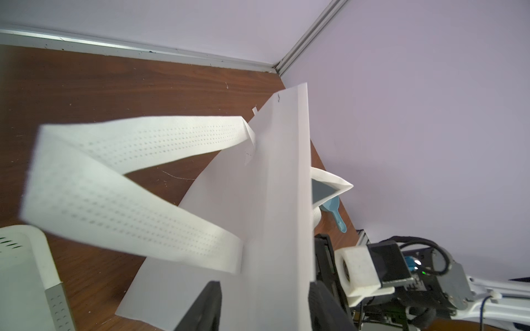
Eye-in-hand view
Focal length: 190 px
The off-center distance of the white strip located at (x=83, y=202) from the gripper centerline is 2.6in to the left.
